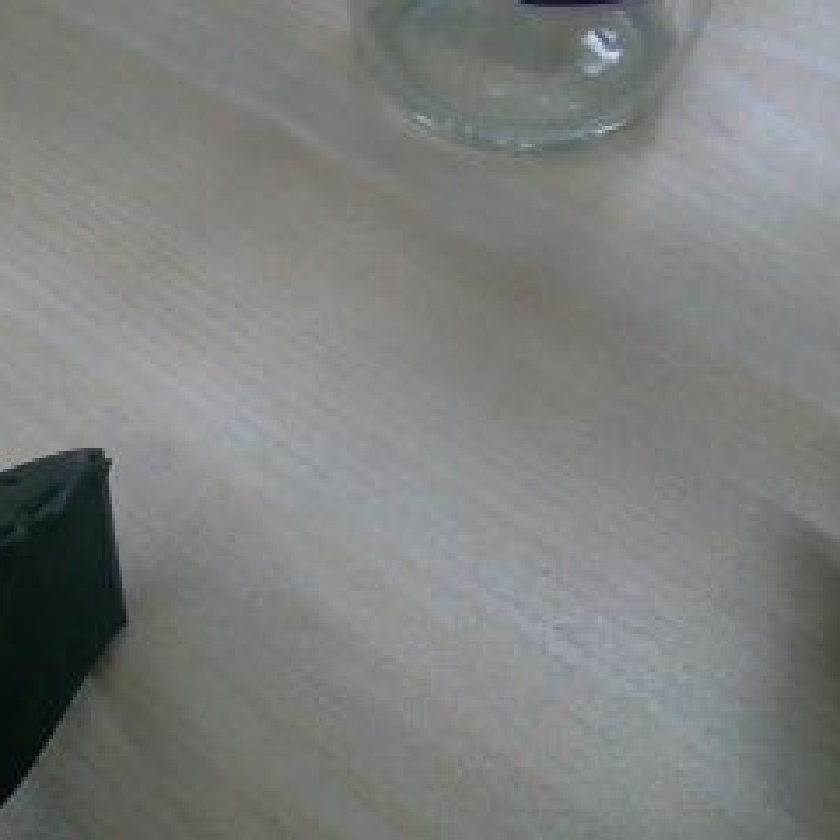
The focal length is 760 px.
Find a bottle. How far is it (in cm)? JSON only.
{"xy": [523, 75], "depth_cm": 14.1}
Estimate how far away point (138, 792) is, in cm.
8.9
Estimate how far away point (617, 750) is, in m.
0.091
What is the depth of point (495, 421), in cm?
11.1
